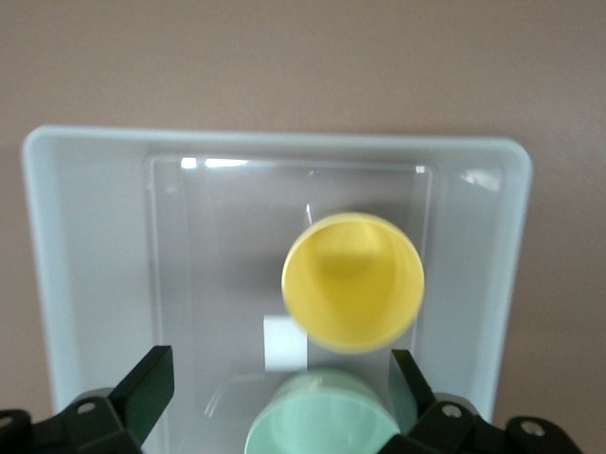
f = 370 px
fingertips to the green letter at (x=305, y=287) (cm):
Not in view
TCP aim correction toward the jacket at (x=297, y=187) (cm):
Not in view
